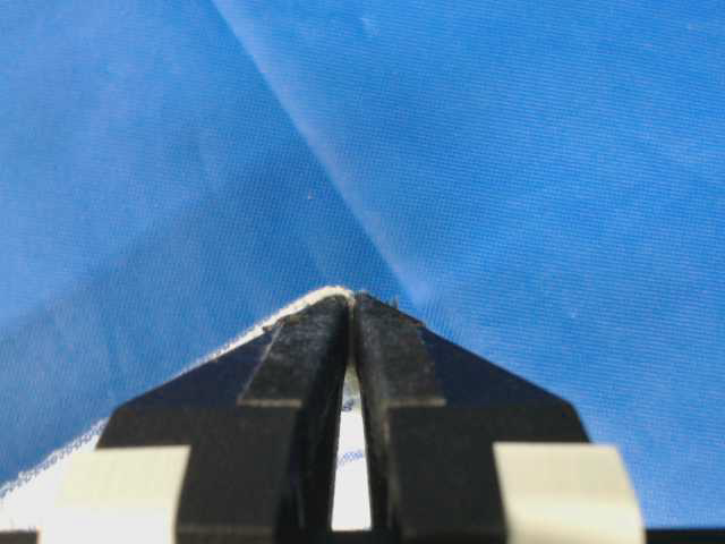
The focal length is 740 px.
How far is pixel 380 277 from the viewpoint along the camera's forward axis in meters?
0.24

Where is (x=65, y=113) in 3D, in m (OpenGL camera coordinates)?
(-0.093, 0.054, -0.234)

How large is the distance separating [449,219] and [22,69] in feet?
0.48

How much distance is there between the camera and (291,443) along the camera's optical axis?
7.9 centimetres

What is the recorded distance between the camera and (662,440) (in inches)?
9.53

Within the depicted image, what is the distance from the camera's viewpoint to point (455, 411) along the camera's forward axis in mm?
86

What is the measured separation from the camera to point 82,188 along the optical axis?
233 millimetres

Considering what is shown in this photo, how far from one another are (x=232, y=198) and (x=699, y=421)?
0.557 feet

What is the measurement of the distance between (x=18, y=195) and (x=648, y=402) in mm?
214

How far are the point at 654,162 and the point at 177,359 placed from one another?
6.74 inches

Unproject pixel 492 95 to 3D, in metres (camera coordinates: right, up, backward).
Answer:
(0.045, 0.063, -0.247)

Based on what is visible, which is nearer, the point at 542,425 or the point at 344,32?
the point at 542,425

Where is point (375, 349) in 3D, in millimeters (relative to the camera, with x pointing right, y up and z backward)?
(3, -10, -113)

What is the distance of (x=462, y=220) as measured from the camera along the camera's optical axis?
24.3 cm

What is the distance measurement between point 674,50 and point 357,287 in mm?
138

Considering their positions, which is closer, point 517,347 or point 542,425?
point 542,425

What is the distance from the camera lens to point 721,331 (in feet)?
0.81

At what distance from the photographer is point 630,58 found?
252 mm

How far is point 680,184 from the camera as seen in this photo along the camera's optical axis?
25.0 cm
